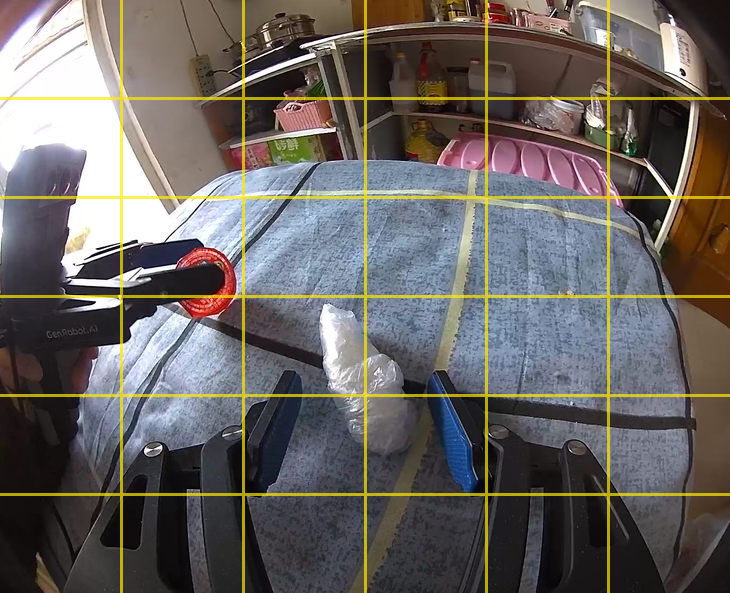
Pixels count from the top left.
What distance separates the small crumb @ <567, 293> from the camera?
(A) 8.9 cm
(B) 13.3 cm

B

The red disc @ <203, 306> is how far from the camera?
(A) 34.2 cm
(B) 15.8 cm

B

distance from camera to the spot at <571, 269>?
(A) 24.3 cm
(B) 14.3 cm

B

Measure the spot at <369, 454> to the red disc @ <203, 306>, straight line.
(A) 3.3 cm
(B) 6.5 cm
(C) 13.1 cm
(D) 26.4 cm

C

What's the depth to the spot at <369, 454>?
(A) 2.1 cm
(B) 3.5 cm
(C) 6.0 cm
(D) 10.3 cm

D

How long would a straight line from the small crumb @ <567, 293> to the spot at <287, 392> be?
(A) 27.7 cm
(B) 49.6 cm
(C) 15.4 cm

C

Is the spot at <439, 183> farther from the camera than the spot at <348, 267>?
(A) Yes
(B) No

A

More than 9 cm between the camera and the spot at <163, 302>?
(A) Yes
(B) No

A

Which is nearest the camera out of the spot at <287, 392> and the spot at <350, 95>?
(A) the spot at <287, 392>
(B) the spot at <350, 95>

A

